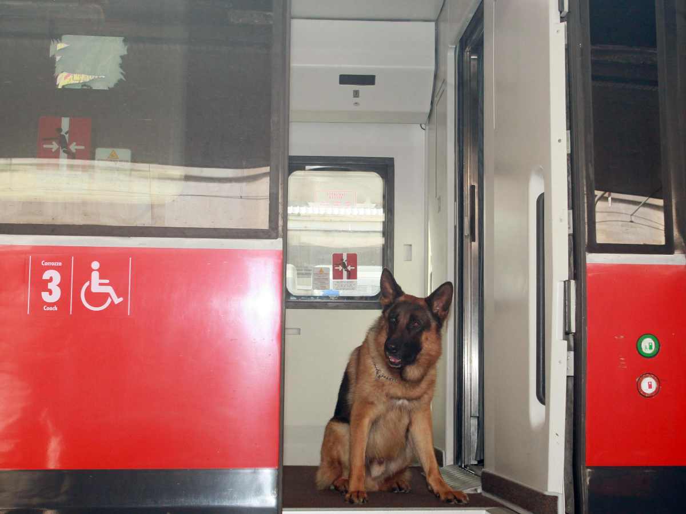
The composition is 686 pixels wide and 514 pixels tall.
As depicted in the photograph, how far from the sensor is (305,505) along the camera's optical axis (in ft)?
9.13

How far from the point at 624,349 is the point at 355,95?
2823mm

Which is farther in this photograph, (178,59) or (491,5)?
(491,5)

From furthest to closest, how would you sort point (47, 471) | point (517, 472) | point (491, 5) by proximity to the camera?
point (491, 5), point (517, 472), point (47, 471)

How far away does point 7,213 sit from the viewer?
2145 millimetres

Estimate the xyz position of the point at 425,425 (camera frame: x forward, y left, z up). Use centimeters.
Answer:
(353, -43, -88)

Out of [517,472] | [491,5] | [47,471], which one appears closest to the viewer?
[47,471]

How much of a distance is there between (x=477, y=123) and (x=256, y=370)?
8.13 feet

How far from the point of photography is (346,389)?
3762mm

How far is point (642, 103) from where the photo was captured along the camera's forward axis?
230 cm

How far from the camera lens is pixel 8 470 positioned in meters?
2.08

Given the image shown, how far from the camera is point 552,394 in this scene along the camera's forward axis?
2.29m

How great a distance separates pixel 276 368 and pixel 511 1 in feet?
6.13

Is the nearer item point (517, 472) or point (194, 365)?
point (194, 365)

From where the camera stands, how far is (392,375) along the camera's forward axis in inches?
137

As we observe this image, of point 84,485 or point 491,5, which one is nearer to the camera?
point 84,485

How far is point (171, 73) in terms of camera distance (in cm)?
224

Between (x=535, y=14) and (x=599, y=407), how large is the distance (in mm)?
1452

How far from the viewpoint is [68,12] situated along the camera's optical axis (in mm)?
2252

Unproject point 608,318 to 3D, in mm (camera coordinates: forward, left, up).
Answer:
(2223, -874, -204)

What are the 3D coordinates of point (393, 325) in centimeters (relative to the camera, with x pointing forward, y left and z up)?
(364, -27, -37)

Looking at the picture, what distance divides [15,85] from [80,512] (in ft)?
4.51

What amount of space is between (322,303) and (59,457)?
267 cm
